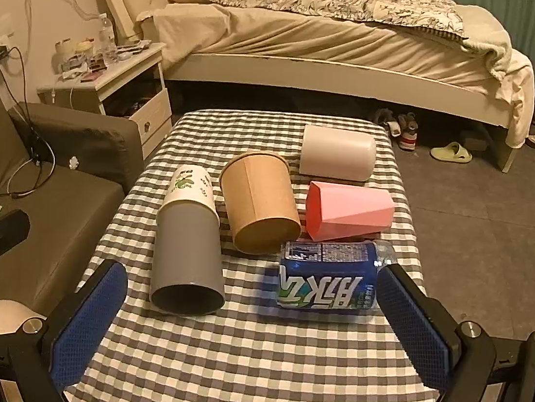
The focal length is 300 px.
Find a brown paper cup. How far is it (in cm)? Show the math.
Position in the image: (257, 189)
Opposite edges: (249, 152), (270, 253)
Apparent span = √((270 - 249)² + (253 - 152)²) = 103 px
Actual span ≈ 11.4 cm
Depth = focal length · actual span / apparent span = 300 · 11.4 / 103 = 33.2 cm
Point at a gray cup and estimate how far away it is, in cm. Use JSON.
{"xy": [186, 272], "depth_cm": 24.4}
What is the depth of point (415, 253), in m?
0.318
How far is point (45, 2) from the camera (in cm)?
87.6
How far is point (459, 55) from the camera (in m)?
0.958
